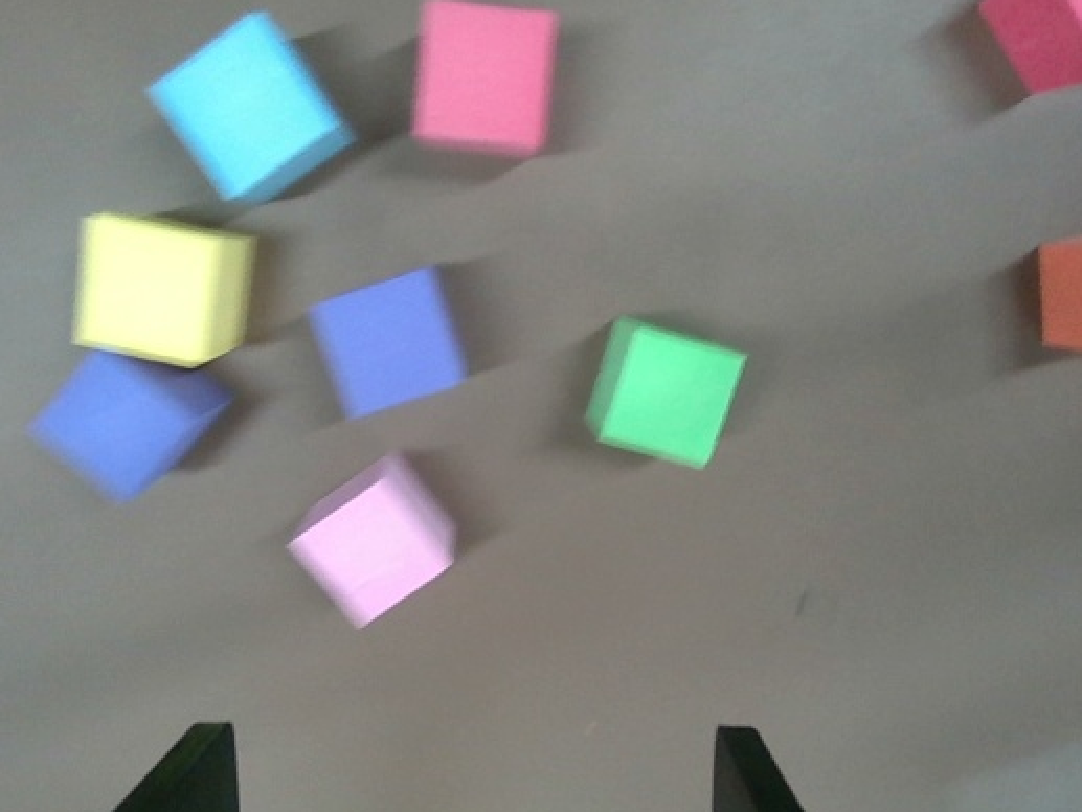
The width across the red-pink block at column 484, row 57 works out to 6.2 centimetres.
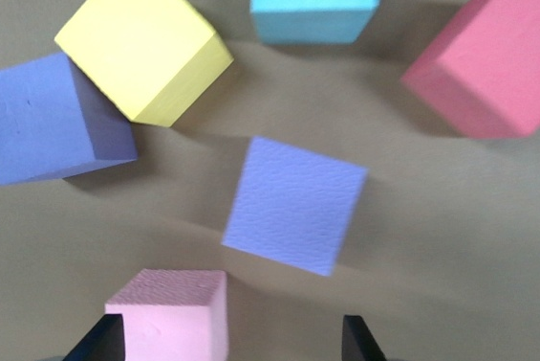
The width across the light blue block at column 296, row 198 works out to 6.0 centimetres.
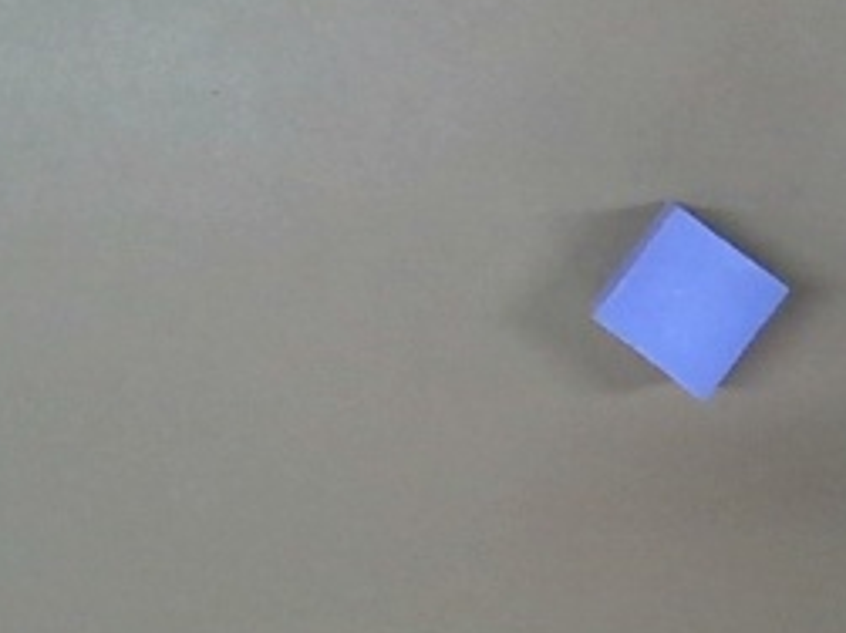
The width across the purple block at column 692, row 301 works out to 6.3 centimetres.
